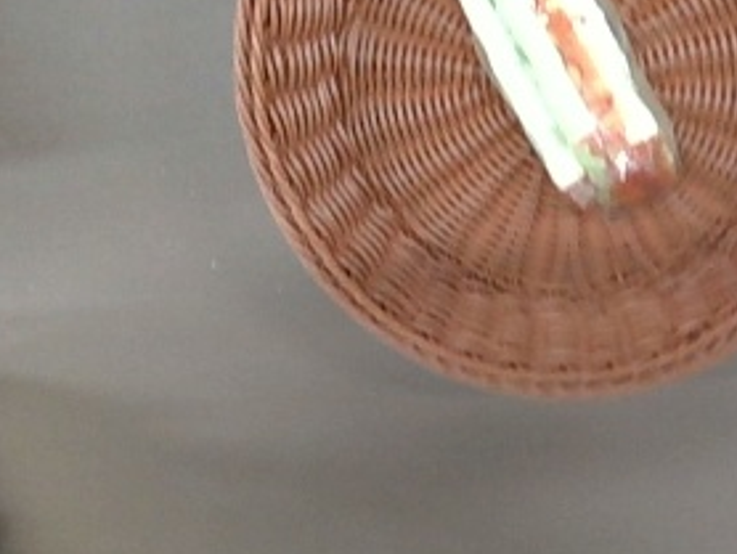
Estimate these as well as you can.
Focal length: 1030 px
- How far is the sandwich at (560, 41) located from pixel (611, 282)? Reply in plain English.
- Roughly 0.148m.
- Estimate the distance from the camera to the sandwich at (560, 41). Reply in plain English.
- Approximately 0.413m.
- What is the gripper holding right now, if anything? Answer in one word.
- Nothing
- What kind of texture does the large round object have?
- It has a woven wicker texture, with strands radiating out from the middle.
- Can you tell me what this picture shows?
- A round reddish-brown wicker basket sits on a plain grey surface, with what looks like a wrapped sandwich with white, green and red layers inside it.
